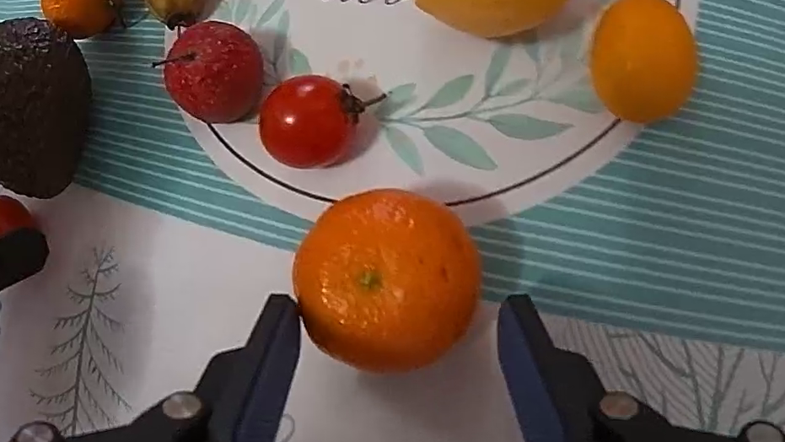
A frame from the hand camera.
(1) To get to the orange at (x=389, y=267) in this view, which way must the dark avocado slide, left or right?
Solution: right
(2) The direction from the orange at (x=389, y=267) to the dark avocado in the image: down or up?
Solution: up
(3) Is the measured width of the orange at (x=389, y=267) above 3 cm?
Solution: yep
